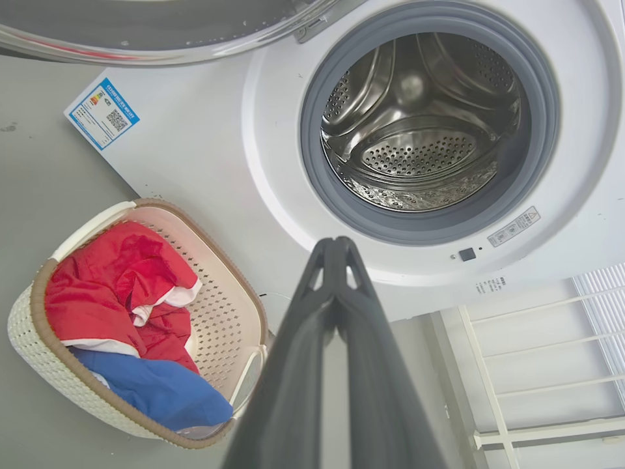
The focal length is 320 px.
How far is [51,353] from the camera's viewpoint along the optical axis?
1.108 ft

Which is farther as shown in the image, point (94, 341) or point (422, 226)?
point (422, 226)

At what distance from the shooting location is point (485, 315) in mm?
1923

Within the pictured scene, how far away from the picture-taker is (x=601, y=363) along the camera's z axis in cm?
152.8

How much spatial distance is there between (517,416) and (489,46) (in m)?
2.16

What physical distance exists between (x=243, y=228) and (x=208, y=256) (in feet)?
0.24

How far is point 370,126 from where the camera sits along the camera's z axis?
0.81 m

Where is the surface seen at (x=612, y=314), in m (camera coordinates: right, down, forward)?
(1.611, 0.435, 1.521)

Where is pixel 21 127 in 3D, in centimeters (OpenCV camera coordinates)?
(-43.0, -15.9, 49.7)

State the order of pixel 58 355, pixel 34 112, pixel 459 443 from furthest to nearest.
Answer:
pixel 459 443 → pixel 34 112 → pixel 58 355

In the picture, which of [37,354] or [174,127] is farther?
[174,127]

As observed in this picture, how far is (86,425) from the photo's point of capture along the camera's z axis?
17.54 inches

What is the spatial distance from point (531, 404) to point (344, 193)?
6.560 feet

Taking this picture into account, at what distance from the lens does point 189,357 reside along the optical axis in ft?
1.79

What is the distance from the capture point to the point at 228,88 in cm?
43.1

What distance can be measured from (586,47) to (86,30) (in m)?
0.47

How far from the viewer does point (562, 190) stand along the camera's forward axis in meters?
0.41

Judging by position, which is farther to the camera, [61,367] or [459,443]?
[459,443]

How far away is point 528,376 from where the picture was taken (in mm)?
1743

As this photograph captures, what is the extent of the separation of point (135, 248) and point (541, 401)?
2.18 meters

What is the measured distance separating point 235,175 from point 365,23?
28.1 cm

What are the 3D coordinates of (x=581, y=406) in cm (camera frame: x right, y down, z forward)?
(145.6, 94.7, 156.4)

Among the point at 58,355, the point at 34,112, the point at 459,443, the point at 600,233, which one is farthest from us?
the point at 459,443
